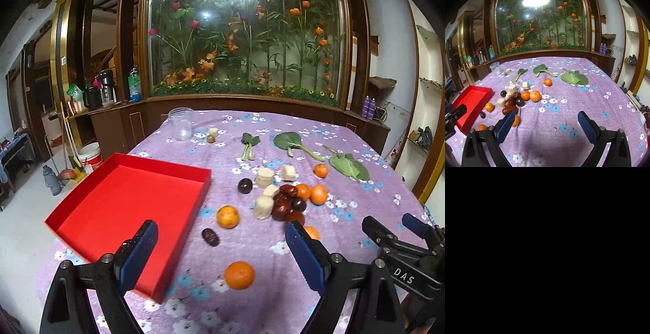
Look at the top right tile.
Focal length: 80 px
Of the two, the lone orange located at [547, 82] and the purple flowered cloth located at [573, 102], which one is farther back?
the lone orange
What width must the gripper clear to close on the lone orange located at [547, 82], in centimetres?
3.6 cm
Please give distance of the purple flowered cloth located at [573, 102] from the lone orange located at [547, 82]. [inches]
5.1 in
